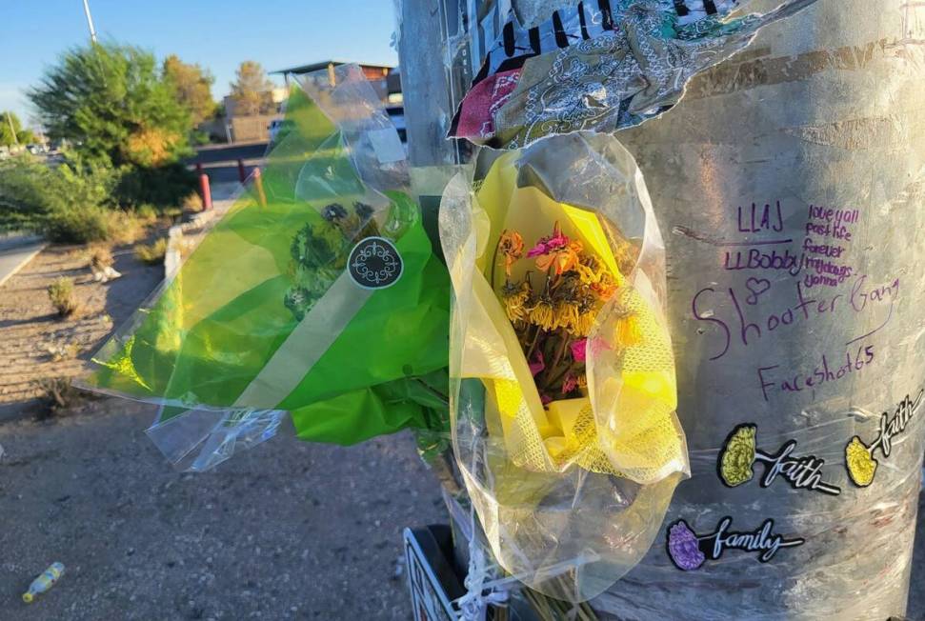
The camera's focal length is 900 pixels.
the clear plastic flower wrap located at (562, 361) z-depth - 81.9 centimeters
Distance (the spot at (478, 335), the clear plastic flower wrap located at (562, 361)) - 9.5 centimeters
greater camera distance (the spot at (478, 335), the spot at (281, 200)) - the spot at (281, 200)
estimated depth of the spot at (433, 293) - 88.0 centimeters
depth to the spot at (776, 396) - 82.5 centimeters
